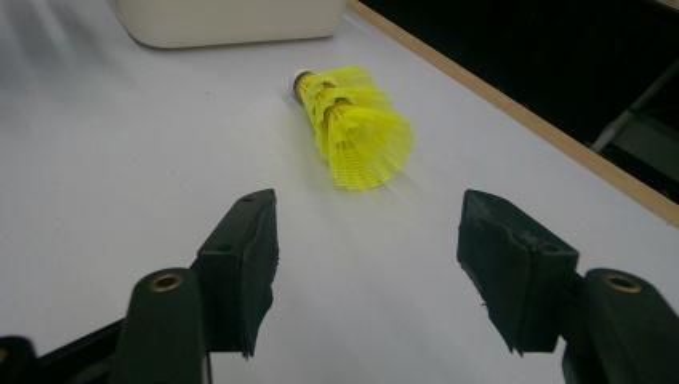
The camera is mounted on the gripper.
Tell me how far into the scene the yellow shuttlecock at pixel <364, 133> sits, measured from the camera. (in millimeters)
264
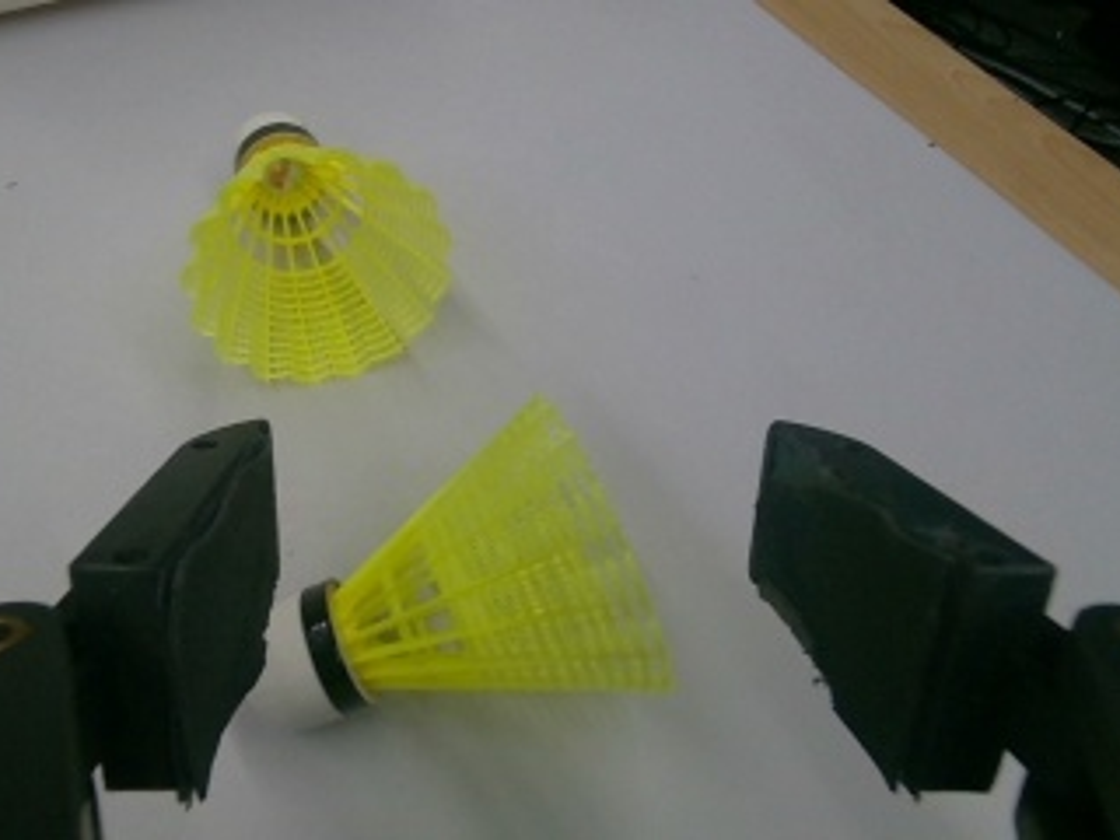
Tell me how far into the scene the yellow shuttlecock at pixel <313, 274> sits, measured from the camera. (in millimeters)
209
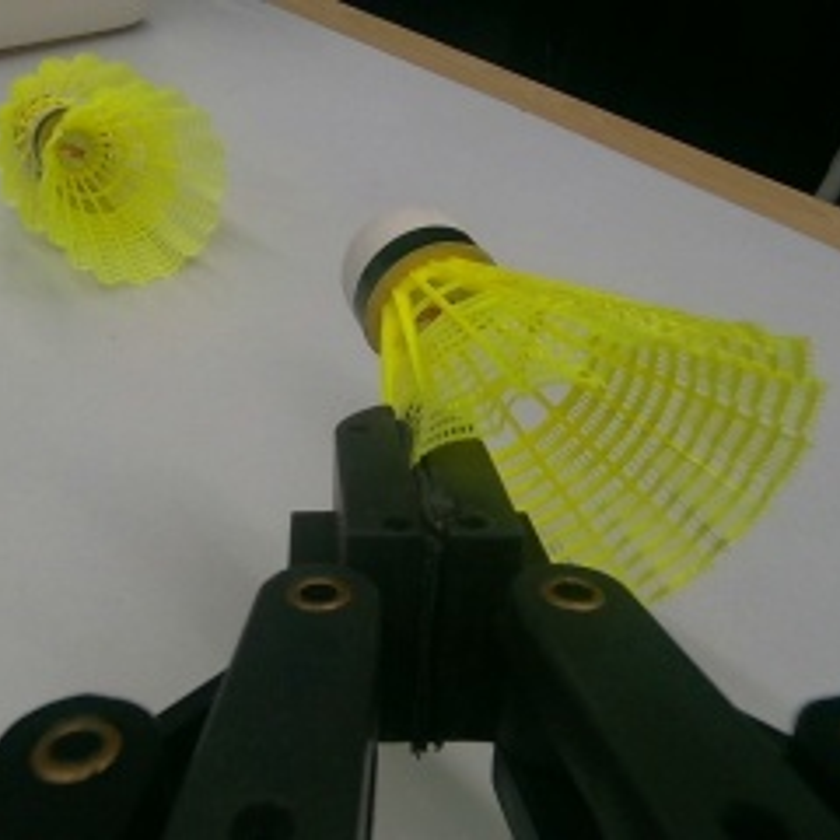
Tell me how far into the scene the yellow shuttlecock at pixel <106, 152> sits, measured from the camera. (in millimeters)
263
